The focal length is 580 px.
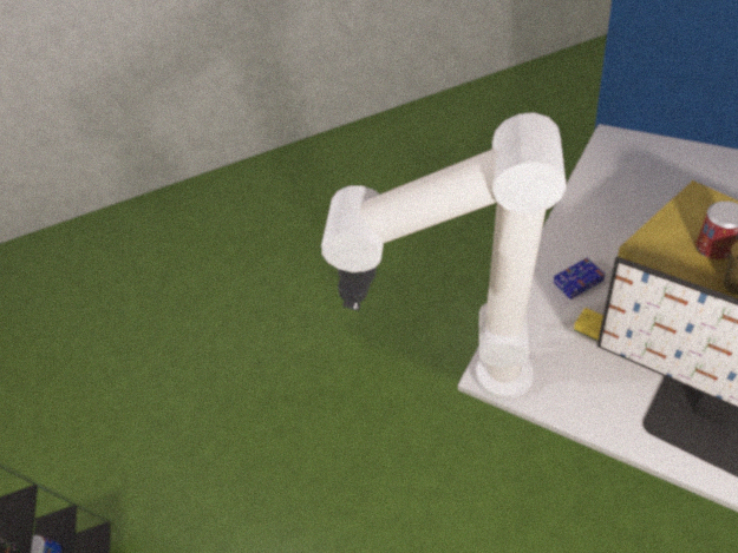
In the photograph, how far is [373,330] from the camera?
103.55 inches

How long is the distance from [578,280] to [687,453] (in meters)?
0.48

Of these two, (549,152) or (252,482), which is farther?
(252,482)

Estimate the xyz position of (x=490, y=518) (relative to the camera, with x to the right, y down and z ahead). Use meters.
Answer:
(0.431, 0.857, 2.046)

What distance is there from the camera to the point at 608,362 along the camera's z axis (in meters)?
1.39

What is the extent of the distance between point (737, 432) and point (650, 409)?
0.17 m

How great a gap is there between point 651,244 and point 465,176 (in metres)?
0.64

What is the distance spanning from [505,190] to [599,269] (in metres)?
0.78

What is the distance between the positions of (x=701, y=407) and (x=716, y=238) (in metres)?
0.36

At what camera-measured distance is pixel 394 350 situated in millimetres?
2543

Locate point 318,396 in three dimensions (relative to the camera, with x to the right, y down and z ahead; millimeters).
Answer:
(-218, 518, 2479)

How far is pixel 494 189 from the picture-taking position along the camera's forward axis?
0.86 meters

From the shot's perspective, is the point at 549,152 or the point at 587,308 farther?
the point at 587,308

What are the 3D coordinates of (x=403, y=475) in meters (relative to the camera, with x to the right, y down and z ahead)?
(0.130, 0.760, 2.199)

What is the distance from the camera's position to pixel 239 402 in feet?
8.33

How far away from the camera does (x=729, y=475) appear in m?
1.19

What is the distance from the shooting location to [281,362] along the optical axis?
262.3cm

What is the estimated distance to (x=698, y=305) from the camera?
1009mm

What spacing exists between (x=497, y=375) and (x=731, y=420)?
0.50 m

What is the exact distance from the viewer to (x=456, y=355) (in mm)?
2469

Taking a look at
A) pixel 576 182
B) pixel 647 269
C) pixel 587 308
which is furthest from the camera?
pixel 576 182

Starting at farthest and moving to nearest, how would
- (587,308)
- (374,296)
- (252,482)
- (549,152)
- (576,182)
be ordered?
(374,296)
(252,482)
(576,182)
(587,308)
(549,152)
